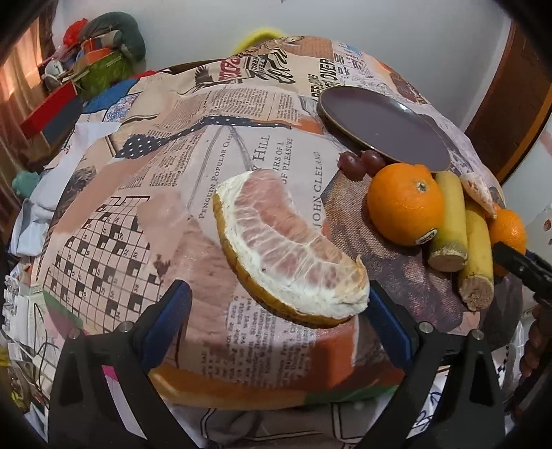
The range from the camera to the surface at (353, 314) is 9.5 cm.
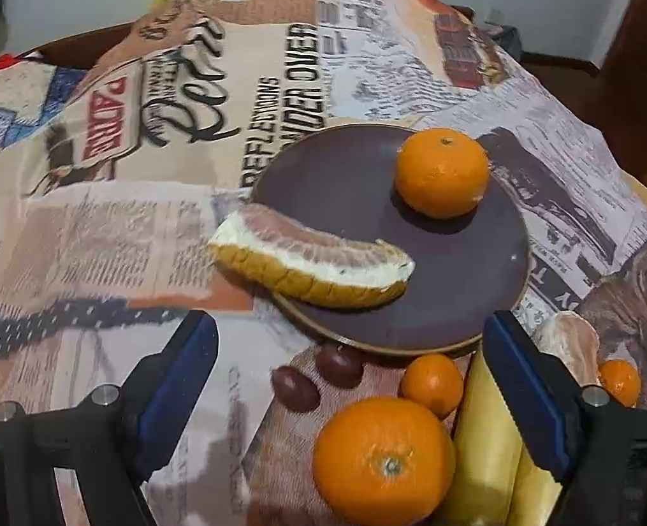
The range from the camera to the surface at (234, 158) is 29.3 cm.
